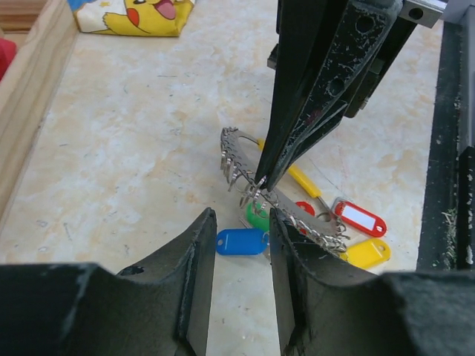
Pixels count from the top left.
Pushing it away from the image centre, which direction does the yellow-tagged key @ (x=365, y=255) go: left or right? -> Right.
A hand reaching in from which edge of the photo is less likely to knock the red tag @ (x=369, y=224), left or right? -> Left.
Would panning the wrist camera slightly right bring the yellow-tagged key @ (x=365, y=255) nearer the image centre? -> Yes.
